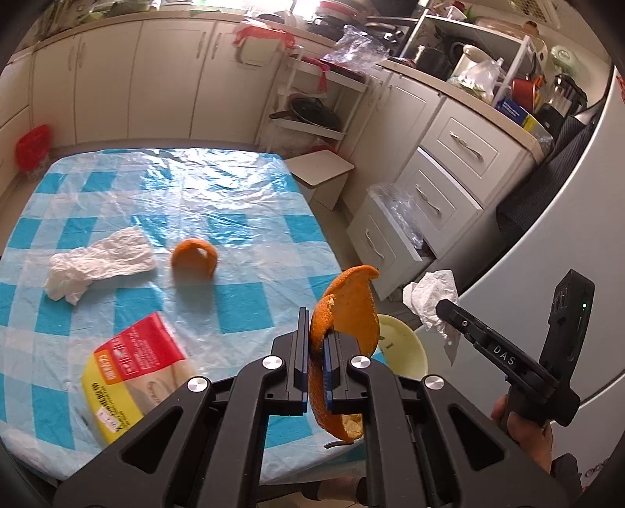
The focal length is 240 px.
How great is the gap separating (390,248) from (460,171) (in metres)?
0.34

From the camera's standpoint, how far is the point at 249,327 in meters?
0.22

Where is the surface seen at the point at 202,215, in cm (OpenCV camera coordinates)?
(-14.5, -5.2, 29.8)

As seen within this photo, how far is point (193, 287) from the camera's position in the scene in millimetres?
228

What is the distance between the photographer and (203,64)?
0.78 m

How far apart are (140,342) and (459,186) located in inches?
30.83

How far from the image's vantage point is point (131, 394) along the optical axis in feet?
0.40

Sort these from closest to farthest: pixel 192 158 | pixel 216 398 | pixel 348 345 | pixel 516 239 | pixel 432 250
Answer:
1. pixel 216 398
2. pixel 348 345
3. pixel 192 158
4. pixel 516 239
5. pixel 432 250

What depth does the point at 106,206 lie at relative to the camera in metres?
0.24

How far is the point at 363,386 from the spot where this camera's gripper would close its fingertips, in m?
0.07

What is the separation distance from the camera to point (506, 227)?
514 mm

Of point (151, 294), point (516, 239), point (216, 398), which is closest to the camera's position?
point (216, 398)

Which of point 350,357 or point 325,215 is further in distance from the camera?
point 325,215

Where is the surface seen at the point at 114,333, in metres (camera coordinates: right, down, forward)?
(-0.183, 0.074, 0.159)

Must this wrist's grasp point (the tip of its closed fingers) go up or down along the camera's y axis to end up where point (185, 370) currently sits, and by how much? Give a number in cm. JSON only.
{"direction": "down", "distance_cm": 5.5}

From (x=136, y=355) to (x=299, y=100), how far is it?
1.21 m

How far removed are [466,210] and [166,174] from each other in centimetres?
73.0

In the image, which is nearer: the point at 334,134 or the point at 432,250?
the point at 432,250

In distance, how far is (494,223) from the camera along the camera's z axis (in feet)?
1.95

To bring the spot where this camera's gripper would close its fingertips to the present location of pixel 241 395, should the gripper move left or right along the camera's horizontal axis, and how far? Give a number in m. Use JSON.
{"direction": "left", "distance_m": 0.019}

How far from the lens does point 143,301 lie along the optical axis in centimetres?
19.5

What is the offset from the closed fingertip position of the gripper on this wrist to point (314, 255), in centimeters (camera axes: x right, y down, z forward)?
(0.5, -3.3, 18.9)

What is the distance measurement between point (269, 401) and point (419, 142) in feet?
2.89

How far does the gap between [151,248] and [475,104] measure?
0.84m

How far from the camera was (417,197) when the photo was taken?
74.8 cm

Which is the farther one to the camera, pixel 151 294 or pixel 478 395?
pixel 478 395

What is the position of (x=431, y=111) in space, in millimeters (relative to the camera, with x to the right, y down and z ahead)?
(415, -487, 643)
